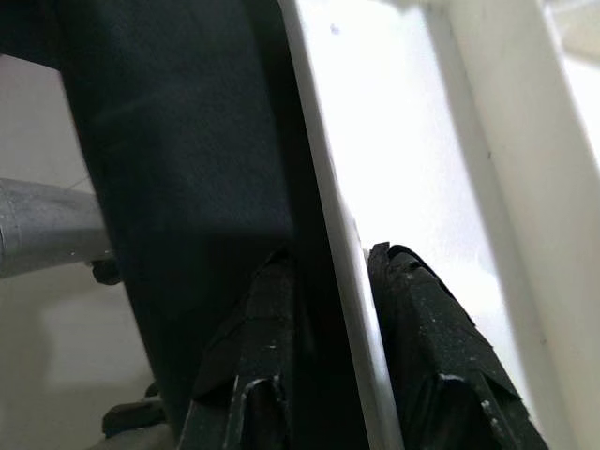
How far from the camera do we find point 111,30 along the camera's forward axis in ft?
0.431

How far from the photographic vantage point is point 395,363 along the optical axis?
2.85 inches

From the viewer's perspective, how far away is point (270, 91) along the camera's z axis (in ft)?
0.402

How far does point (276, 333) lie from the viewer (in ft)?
0.218

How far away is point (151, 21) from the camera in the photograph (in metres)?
0.128

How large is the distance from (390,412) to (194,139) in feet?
0.307

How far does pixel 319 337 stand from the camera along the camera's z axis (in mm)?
95

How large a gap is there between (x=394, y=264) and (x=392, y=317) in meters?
0.015

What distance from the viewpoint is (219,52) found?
5.07 inches

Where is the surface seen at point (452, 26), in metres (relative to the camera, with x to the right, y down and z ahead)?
(0.059, -0.076, 0.151)

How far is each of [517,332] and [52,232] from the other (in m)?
0.395

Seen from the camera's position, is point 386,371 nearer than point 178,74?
Yes

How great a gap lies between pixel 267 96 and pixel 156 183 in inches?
1.76

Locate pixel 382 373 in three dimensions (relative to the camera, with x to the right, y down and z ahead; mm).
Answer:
(15, 29, 72)

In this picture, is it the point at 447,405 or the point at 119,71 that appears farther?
the point at 119,71

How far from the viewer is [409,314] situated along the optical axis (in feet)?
0.233

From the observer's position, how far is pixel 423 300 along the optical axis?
0.073 metres

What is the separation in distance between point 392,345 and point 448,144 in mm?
100

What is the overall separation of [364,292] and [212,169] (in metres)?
0.065

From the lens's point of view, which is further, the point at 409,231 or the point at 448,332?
the point at 409,231

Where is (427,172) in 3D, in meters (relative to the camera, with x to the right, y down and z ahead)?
(0.048, -0.017, 0.145)
